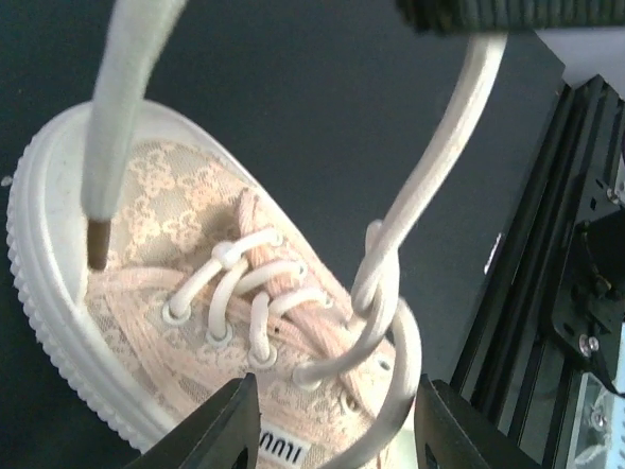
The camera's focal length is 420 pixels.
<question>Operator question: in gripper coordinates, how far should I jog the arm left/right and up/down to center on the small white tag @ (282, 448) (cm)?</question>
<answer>left: 2 cm / down: 3 cm</answer>
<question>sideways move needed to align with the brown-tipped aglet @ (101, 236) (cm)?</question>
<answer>left: 8 cm</answer>
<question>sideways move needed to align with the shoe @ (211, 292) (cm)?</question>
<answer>left: 4 cm</answer>
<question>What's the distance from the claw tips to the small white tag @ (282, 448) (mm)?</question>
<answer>39 mm</answer>
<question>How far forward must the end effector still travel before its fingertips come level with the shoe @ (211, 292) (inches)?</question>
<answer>2 in</answer>
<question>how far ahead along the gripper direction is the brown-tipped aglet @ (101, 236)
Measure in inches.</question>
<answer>2 in</answer>
